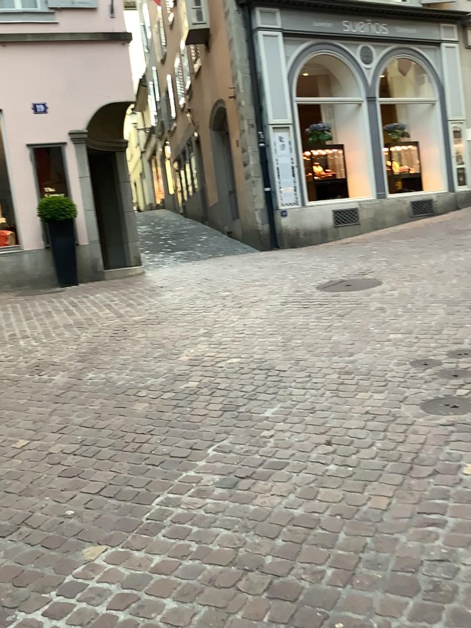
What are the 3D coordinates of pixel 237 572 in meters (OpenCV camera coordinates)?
(0.01, 0.88, 2.27)

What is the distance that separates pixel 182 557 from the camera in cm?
241

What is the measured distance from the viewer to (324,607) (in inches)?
80.1

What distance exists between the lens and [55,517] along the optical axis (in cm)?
282

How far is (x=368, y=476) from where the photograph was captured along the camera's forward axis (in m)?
2.82

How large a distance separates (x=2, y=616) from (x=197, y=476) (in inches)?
41.8

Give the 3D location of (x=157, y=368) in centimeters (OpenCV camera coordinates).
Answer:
(-57, 40, 482)

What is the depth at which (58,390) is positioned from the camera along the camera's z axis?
15.0 feet

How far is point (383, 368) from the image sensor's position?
4.25 meters

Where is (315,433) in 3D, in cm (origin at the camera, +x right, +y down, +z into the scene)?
(40, 60, 336)

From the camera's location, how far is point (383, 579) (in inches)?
83.6

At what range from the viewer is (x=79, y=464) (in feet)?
10.9

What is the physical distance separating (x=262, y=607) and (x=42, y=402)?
2674mm

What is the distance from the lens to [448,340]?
15.4ft
